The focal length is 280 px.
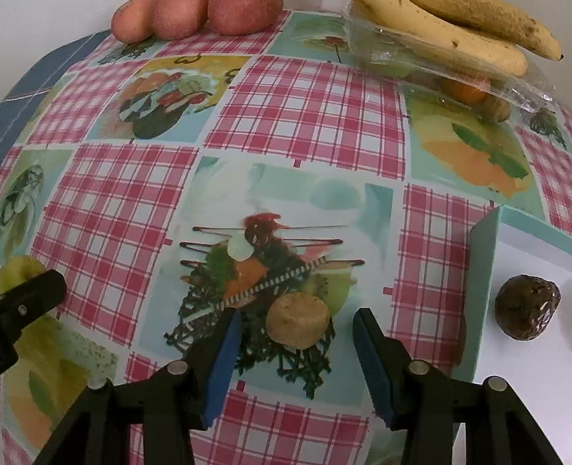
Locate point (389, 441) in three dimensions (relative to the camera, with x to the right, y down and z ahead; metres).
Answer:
(0.048, 0.097, 0.097)

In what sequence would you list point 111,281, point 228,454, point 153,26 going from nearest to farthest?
point 228,454 < point 111,281 < point 153,26

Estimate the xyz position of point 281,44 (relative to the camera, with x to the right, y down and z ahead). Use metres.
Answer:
(-0.006, -0.180, 0.223)

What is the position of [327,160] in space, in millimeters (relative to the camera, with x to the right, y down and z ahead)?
(24, -41, 154)

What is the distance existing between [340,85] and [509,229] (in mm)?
153

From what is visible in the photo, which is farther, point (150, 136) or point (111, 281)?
point (150, 136)

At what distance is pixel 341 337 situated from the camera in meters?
0.119

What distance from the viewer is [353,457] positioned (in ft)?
0.311

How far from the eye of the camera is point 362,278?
0.427ft

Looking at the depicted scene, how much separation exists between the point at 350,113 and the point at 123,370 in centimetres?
20.5

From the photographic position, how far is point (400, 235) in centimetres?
13.7

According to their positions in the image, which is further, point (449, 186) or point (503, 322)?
point (449, 186)

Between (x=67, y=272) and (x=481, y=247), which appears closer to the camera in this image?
(x=481, y=247)

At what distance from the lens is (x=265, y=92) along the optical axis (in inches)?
7.20

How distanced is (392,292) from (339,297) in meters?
0.027

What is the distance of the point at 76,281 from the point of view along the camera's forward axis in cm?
13.4

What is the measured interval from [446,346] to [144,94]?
0.278 metres

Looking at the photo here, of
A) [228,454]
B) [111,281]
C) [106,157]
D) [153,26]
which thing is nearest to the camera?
[228,454]

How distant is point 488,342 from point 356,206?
103 millimetres

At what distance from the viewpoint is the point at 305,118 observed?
0.169 m

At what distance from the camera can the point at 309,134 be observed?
0.533 feet

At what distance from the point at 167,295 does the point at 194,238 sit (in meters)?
0.033

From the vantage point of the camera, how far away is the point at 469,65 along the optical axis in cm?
13.7
